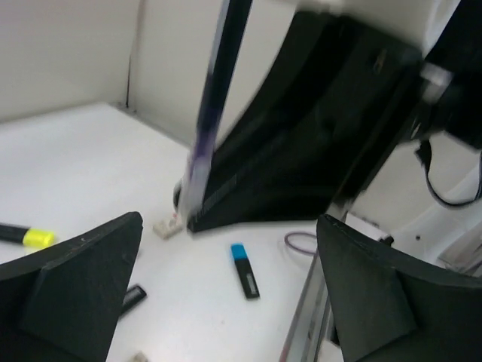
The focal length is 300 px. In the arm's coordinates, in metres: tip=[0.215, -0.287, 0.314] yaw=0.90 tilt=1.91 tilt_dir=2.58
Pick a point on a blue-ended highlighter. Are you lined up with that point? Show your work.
Blue-ended highlighter: pixel (242, 262)
Spot straight below the gripper: (227, 219)
Error right in the picture: about 0.094 m
Error up in the picture: about 0.257 m, ignoring height (the point only appears below the landing spot because of the viewpoint)
Picture right, in the arm's axes = (cos(yaw), sin(yaw)) = (cos(0.90), sin(0.90)) = (0.622, 0.783)
Picture up, in the arm's axes = (-sin(yaw), cos(yaw)) = (-0.783, 0.622)
Move = error right * picture right + error up * picture up = 0.094 * (0.622, 0.783) + 0.257 * (-0.783, 0.622) = (-0.143, 0.233) m
Goal = tip + move = (0.215, -0.287) + (-0.143, 0.233) = (0.072, -0.054) m
Length of the move = sqrt((-0.143)^2 + 0.233^2) = 0.273 m
Lined up (within 0.02 m)? 0.273 >= 0.02, so no
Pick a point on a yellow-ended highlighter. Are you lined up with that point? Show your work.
Yellow-ended highlighter: pixel (32, 237)
Spot straight below the gripper: (227, 219)
Error right in the picture: about -0.224 m
Error up in the picture: about 0.204 m, ignoring height (the point only appears below the landing spot because of the viewpoint)
Picture right, in the arm's axes = (cos(yaw), sin(yaw)) = (cos(0.90), sin(0.90)) = (0.622, 0.783)
Picture up, in the arm's axes = (-sin(yaw), cos(yaw)) = (-0.783, 0.622)
Move = error right * picture right + error up * picture up = -0.224 * (0.622, 0.783) + 0.204 * (-0.783, 0.622) = (-0.299, -0.049) m
Goal = tip + move = (0.215, -0.287) + (-0.299, -0.049) = (-0.084, -0.336) m
Length of the move = sqrt((-0.299)^2 + (-0.049)^2) = 0.303 m
Lined up (within 0.02 m)? 0.303 >= 0.02, so no
